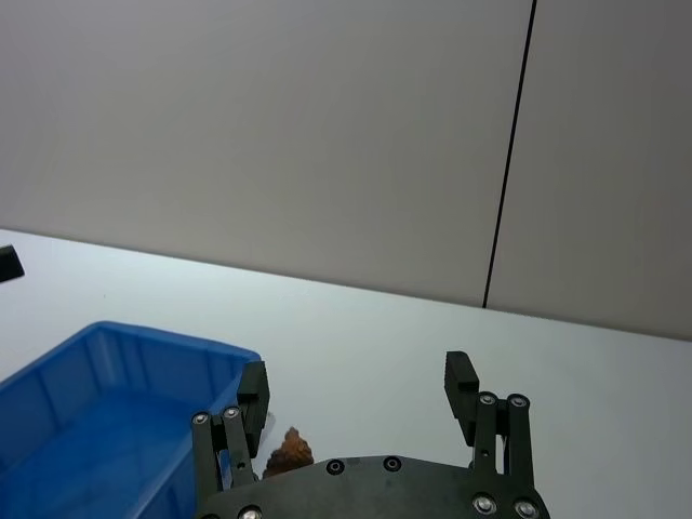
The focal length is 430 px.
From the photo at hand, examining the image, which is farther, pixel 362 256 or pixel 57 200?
pixel 57 200

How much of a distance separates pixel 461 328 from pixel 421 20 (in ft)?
1.175

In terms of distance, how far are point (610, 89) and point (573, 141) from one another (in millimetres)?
59

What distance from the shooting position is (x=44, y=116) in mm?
660

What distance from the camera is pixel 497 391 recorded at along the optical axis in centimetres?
42.3

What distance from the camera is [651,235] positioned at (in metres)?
0.478

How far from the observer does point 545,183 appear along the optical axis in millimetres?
492

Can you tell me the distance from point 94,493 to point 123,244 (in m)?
0.489

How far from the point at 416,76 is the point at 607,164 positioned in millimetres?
233

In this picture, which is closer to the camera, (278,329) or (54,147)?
(278,329)

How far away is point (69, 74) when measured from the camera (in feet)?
2.024

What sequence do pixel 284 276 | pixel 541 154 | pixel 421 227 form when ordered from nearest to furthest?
pixel 541 154 → pixel 421 227 → pixel 284 276

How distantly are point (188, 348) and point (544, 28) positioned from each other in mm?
471

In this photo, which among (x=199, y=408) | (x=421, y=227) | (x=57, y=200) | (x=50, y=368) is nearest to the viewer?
(x=50, y=368)

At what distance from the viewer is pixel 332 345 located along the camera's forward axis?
0.489 metres

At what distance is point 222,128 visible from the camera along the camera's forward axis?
58.4 cm

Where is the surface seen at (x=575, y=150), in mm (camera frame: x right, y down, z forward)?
(257, -121, 469)

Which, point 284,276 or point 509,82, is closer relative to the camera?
point 509,82

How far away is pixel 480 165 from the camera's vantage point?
0.507 metres

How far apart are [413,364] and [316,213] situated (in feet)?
0.823

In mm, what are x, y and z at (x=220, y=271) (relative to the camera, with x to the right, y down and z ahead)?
(-189, 18, 650)

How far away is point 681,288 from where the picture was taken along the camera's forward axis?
0.490 metres

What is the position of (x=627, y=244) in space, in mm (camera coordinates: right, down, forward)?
(329, -18, 490)
